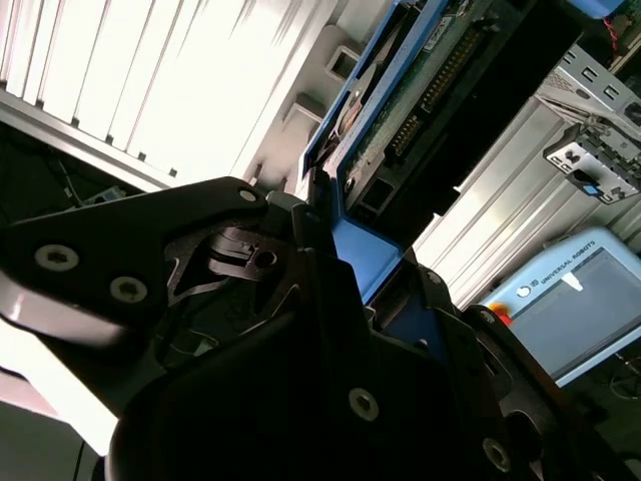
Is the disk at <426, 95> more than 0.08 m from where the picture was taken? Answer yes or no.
Yes
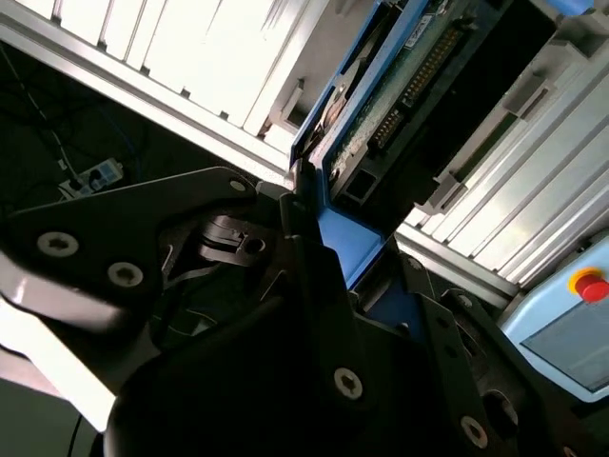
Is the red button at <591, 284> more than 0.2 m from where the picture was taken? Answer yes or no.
Yes
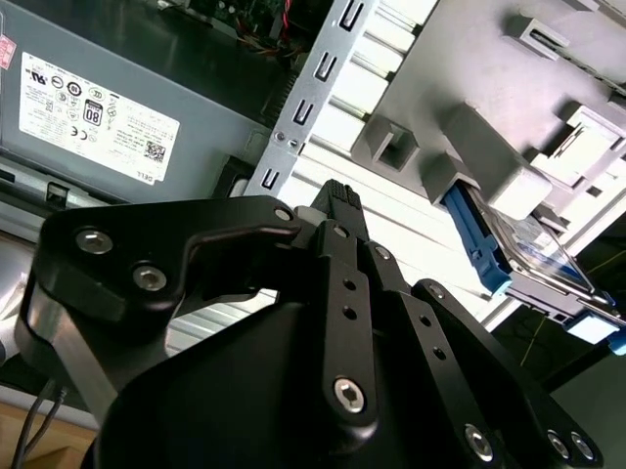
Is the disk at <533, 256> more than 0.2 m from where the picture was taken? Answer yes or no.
Yes
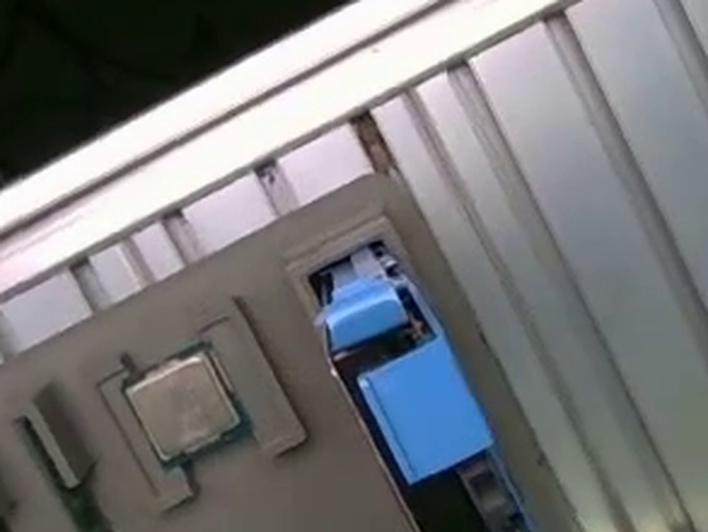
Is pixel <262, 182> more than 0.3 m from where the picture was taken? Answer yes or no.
Yes
